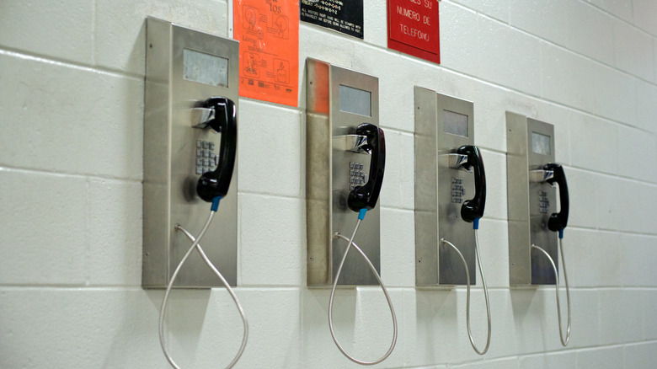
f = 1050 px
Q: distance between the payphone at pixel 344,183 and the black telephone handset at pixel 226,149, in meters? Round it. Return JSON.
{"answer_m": 0.4}
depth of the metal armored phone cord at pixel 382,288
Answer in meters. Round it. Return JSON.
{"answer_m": 2.2}
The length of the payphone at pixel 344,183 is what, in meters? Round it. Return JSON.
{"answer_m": 0.6}
